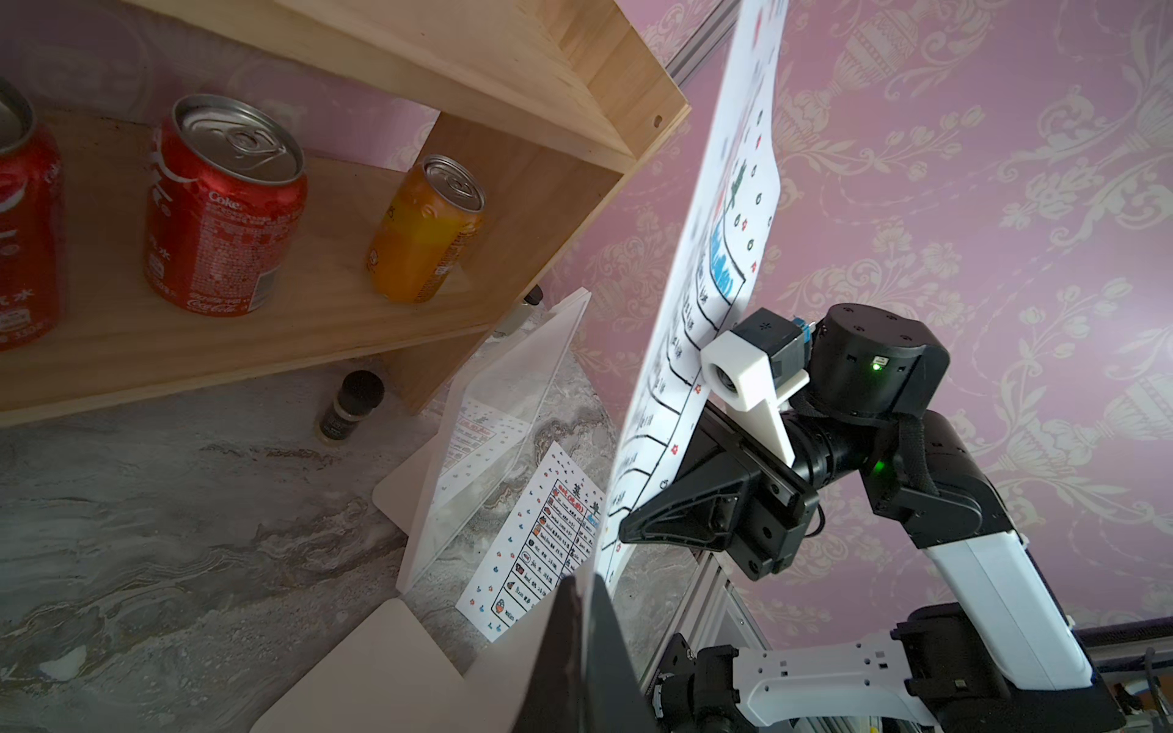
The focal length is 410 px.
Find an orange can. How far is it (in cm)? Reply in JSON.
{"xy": [429, 225], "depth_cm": 31.2}
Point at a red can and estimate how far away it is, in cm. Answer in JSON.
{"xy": [226, 204], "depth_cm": 20.7}
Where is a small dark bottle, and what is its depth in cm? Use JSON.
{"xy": [360, 395], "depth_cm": 42.8}
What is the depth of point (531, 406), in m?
0.494
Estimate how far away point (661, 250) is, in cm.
80.3
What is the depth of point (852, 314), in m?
0.279
